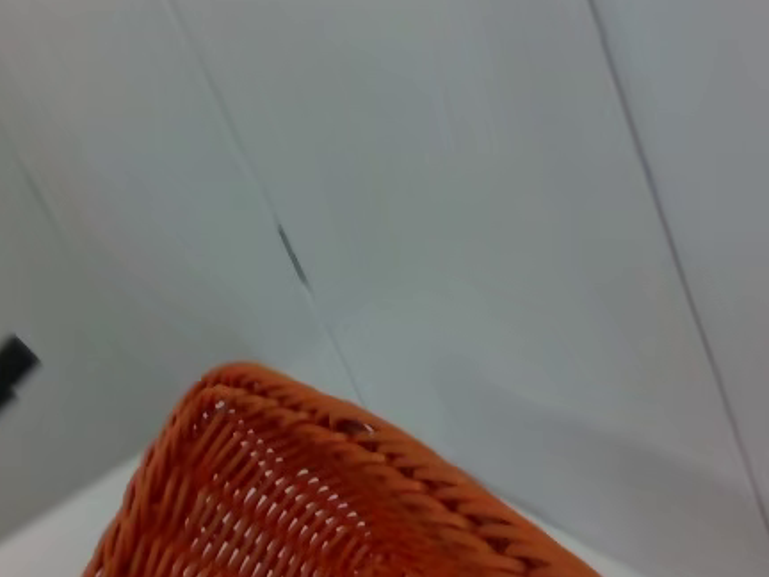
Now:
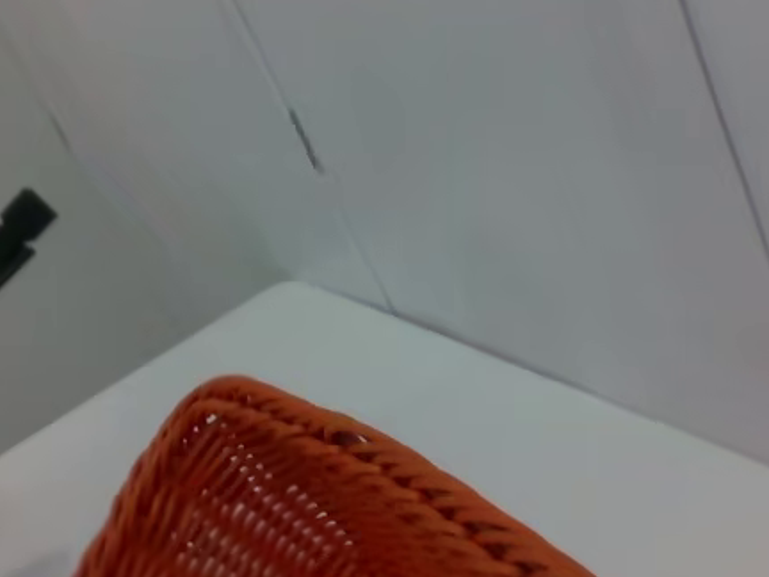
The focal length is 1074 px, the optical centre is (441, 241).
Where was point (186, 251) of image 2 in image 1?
[161, 328]
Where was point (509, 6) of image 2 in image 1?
[496, 180]
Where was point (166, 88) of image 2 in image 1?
[153, 181]
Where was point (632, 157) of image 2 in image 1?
[608, 330]
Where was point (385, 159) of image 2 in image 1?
[369, 284]
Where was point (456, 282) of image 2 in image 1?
[433, 404]
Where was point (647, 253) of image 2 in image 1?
[618, 414]
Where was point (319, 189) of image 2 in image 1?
[301, 298]
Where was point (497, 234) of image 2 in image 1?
[475, 370]
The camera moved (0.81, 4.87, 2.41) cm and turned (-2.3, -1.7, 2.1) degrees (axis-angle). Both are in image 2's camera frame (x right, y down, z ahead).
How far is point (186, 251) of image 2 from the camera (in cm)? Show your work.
In image 1: (161, 328)
Lens distortion: small
Without the rotation = (161, 328) rotated by (2.3, 1.7, -2.1) degrees = (198, 294)
Shift in y = 294 - 251 = 43 px
Pixels from centre = 294 - 241 = 53 px
Depth = (focal length * move down - pixels from centre * move ahead) / shift = (1074 * 4.87 - 53 * 2.41) / 43 = (5230.38 - 127.73) / 43 = 5102.65 / 43 = 118.7 cm
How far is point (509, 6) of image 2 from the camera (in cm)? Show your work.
In image 1: (496, 180)
Lens distortion: small
Without the rotation = (496, 180) rotated by (2.3, 1.7, -2.1) degrees = (525, 134)
Shift in y = 134 - 6 = 128 px
Pixels from centre = 134 - 241 = -107 px
Depth = (focal length * move down - pixels from centre * move ahead) / shift = (1074 * 4.87 - (-107) * 2.41) / 128 = (5230.38 - (-257.87)) / 128 = 5488.25 / 128 = 42.9 cm
